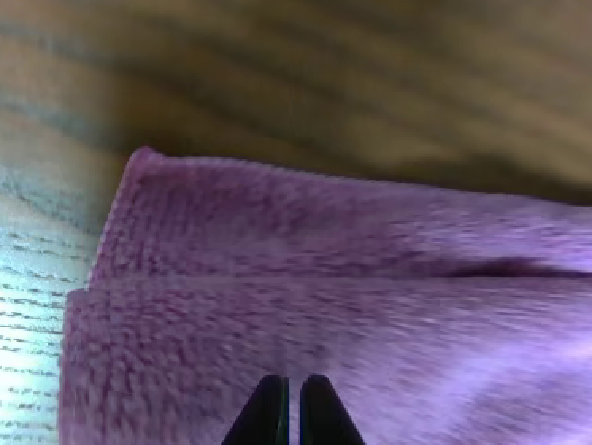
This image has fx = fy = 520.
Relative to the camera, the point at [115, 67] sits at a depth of 11.4 centimeters.
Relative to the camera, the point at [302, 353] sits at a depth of 12.3 centimeters.
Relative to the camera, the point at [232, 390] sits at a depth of 11.4 centimeters.
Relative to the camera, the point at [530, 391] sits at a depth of 15.2 centimeters.
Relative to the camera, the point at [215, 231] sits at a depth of 12.2 centimeters.
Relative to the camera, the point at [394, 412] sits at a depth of 13.6 centimeters.
